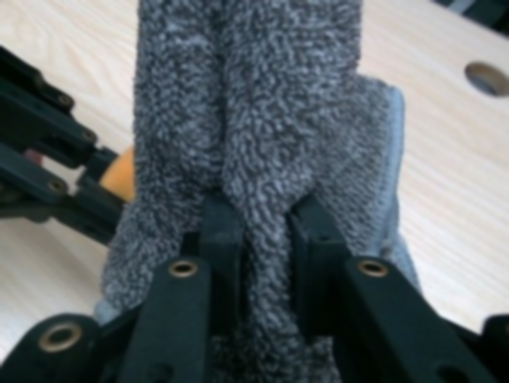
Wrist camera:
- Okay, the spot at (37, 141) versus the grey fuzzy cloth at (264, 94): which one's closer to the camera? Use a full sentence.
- Between the spot at (37, 141) and the grey fuzzy cloth at (264, 94), the lens is nearest to the grey fuzzy cloth at (264, 94).
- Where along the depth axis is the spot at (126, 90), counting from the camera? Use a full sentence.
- From the viewpoint of this photo, the spot at (126, 90) is 278 millimeters away.
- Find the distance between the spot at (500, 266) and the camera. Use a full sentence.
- The spot at (500, 266) has a depth from the camera of 262 millimeters.
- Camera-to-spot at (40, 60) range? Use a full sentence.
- In camera coordinates, the spot at (40, 60) has a depth of 278 millimeters.
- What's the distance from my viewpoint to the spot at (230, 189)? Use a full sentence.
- The range from the camera to the spot at (230, 189) is 89 millimeters.
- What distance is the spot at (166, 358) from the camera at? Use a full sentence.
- From the viewpoint of this photo, the spot at (166, 358) is 48 millimeters away.
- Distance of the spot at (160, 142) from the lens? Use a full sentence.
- The spot at (160, 142) lies at roughly 91 millimeters from the camera.
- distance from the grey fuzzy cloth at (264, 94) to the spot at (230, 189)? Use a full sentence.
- The distance of the grey fuzzy cloth at (264, 94) from the spot at (230, 189) is about 25 millimeters.
